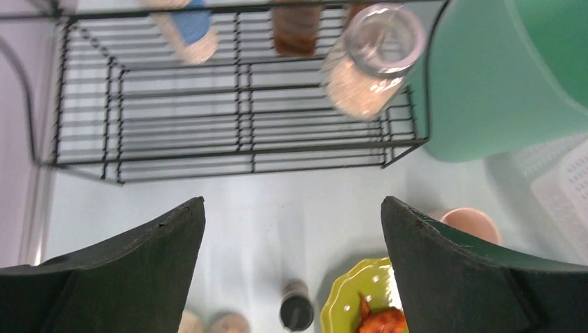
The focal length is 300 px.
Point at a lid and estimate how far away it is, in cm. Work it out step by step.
Position in the image: (297, 311)
Edges: (280, 313), (313, 313)
Size in pixels = 313 - 280 = 33 px
Physical size: about 3.9 cm
Distance from the camera = focal length * physical size / size in pixels = 300 * 3.9 / 33 = 35.5 cm
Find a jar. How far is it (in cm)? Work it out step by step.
Position in the image: (376, 51)
Edges: (341, 36), (406, 83)
Size in pixels = sqrt((406 - 341)^2 + (83 - 36)^2) = 80 px
Physical size: about 7.6 cm
Distance from the camera = focal length * physical size / size in pixels = 300 * 7.6 / 80 = 28.5 cm
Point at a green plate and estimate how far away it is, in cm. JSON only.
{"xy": [368, 280], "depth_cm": 45.0}
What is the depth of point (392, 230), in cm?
13.2
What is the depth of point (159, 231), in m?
0.101
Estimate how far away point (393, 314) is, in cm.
42.7
